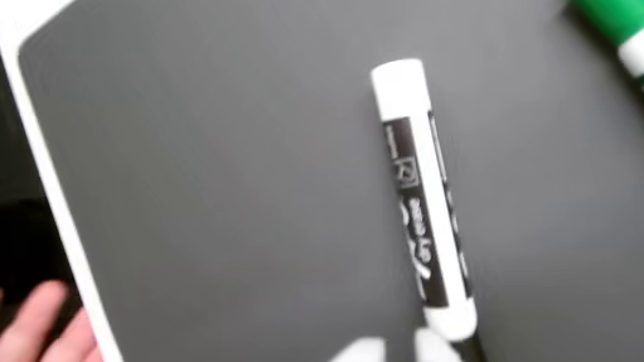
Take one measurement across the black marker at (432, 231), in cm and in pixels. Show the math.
Real span: about 1.7 cm
Opposite edges: (407, 237), (456, 227)
Span in pixels = sqrt((456 - 407)^2 + (237 - 227)^2) = 50 px
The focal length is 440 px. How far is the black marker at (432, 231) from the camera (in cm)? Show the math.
Distance from the camera = focal length * real span / span in pixels = 440 * 1.7 / 50 = 15.0 cm
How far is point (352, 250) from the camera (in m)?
0.170
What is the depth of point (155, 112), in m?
0.206
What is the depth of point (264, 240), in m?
0.183
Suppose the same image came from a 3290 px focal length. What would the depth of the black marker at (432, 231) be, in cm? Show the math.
Distance from the camera = focal length * real span / span in pixels = 3290 * 1.7 / 50 = 111.9 cm
